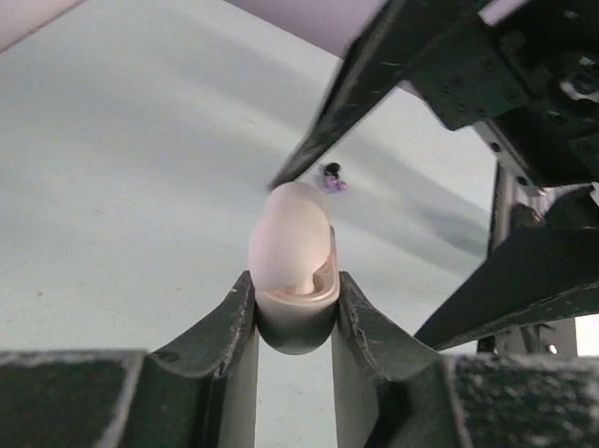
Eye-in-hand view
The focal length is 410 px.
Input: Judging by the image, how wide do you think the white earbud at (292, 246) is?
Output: ~2.5 centimeters
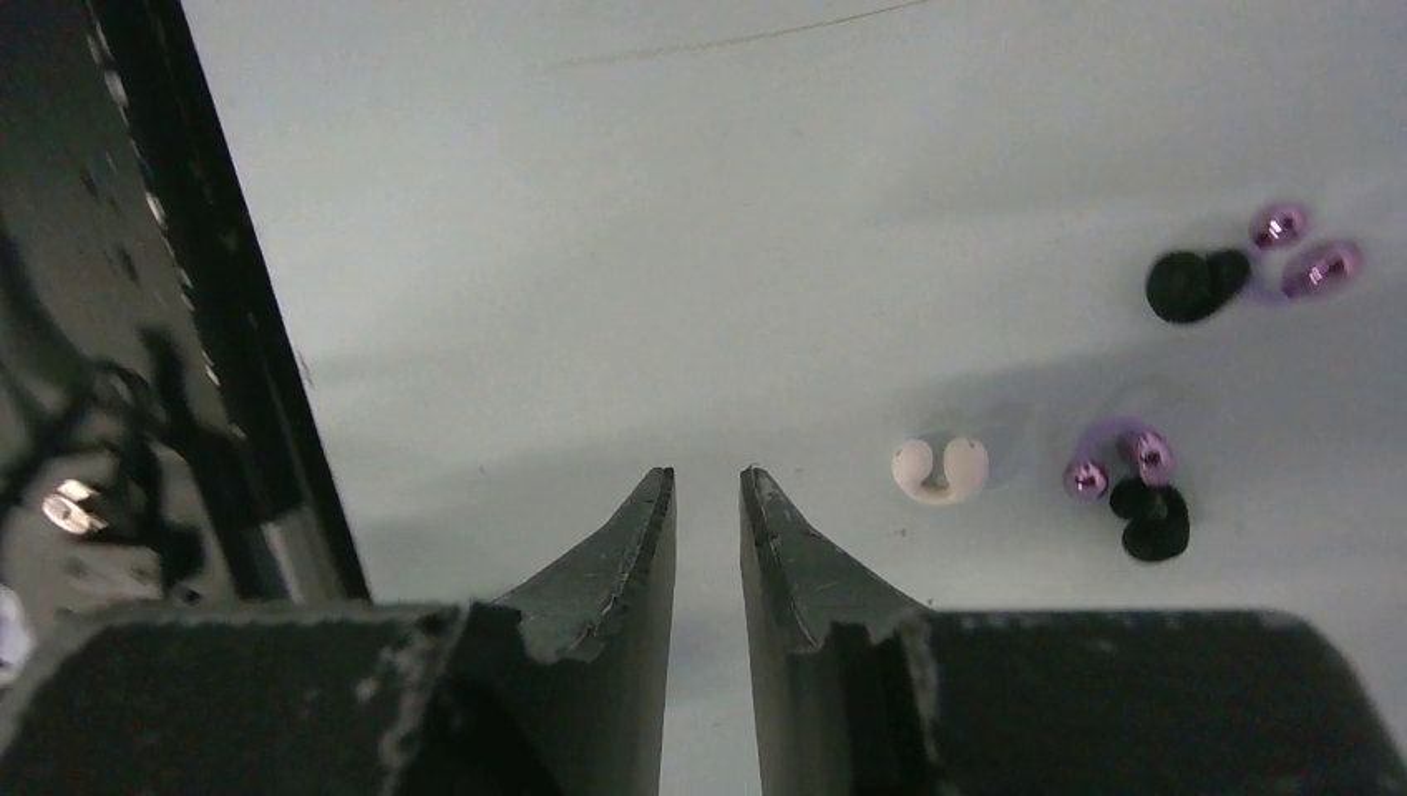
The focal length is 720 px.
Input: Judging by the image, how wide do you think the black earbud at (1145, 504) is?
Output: ~1.9 centimeters
